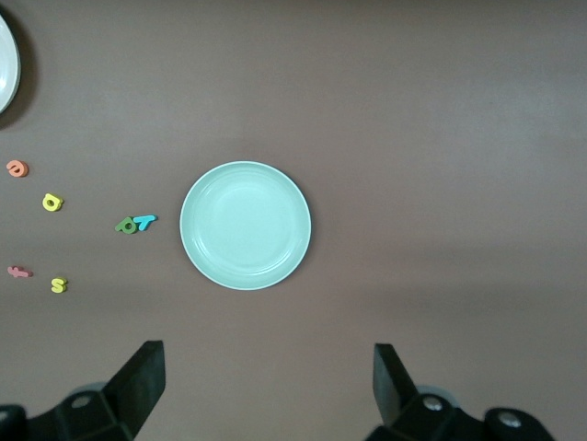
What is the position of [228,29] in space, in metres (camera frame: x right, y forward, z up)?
(-0.096, 0.522, 0.281)

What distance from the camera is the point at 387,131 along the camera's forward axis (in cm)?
53.7

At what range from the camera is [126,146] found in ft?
1.81

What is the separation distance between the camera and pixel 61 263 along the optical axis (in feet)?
1.92

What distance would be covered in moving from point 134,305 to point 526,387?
671 millimetres

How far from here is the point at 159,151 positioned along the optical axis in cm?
55.2

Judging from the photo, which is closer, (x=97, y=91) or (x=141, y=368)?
(x=141, y=368)

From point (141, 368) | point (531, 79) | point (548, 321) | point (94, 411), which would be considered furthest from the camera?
point (548, 321)

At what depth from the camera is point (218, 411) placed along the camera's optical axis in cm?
61.4

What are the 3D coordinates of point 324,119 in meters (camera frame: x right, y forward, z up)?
(0.047, 0.537, 0.153)

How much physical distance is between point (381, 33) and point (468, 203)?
11.30 inches

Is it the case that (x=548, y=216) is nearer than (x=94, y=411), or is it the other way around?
(x=94, y=411)

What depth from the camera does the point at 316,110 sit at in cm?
53.6

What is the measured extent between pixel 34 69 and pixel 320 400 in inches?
27.48

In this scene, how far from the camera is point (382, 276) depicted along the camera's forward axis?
570 mm

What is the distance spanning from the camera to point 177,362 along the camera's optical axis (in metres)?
0.60

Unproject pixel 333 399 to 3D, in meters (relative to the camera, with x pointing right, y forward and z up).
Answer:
(0.068, 0.604, -0.305)

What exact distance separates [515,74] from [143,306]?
684mm

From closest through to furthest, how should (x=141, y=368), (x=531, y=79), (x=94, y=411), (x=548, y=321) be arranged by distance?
(x=94, y=411)
(x=141, y=368)
(x=531, y=79)
(x=548, y=321)

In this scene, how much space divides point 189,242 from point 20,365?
0.38 meters

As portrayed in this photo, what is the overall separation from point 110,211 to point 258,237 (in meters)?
0.24

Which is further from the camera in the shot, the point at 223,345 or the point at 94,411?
the point at 223,345

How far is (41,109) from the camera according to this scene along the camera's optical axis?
547 mm
